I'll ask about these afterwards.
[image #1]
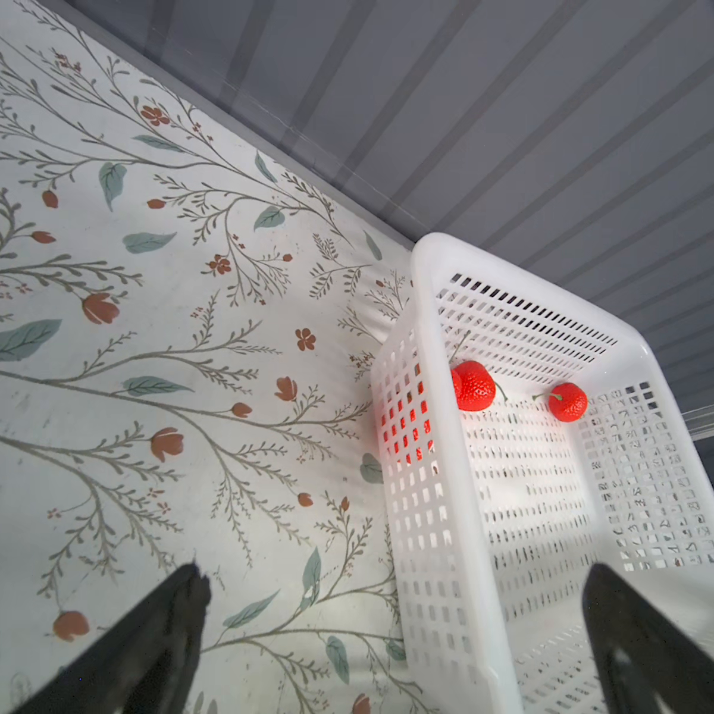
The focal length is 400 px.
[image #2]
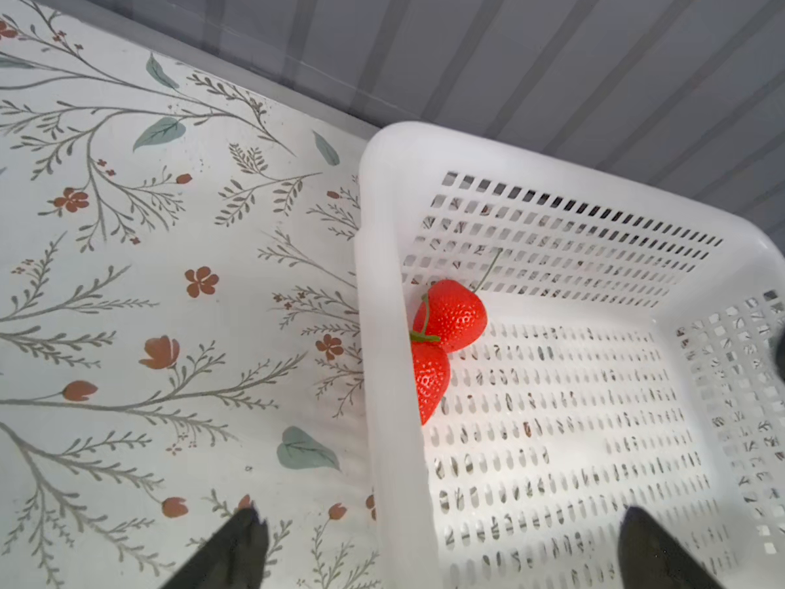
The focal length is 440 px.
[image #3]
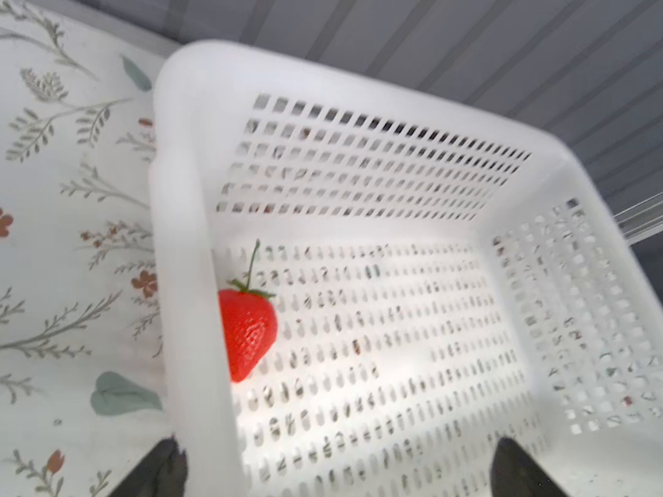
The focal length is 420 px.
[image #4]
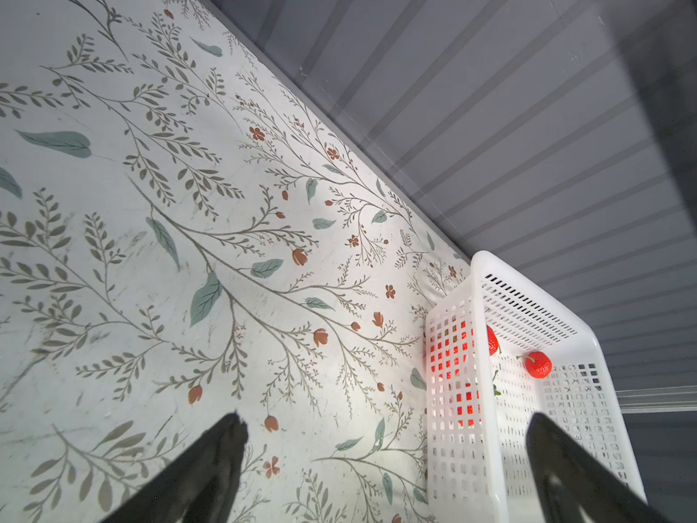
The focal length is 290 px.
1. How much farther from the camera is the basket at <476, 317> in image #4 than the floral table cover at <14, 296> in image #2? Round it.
0.07 meters
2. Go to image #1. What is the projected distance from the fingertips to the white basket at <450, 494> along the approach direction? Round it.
~0.07 meters
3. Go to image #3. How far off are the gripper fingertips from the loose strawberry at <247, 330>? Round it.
~0.11 meters
